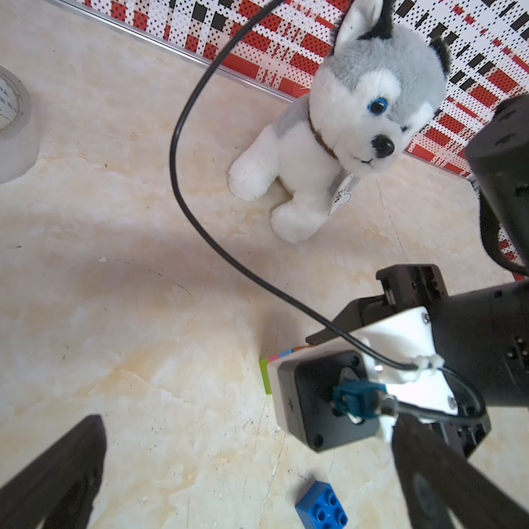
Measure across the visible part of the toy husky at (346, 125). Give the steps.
Real size ≈ 10.1 cm
Endpoints: (305, 95), (394, 161)
Size in pixels = √((394 - 305)² + (161 - 95)²) = 111 px
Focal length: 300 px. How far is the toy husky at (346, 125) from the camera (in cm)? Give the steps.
Depth = focal length × real size / size in pixels = 300 × 10.1 / 111 = 27.3 cm
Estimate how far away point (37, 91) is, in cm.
31.0
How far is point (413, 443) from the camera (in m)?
0.082
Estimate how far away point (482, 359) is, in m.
0.144
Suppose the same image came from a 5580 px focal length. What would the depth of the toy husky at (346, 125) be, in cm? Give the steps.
Depth = focal length × real size / size in pixels = 5580 × 10.1 / 111 = 507.7 cm
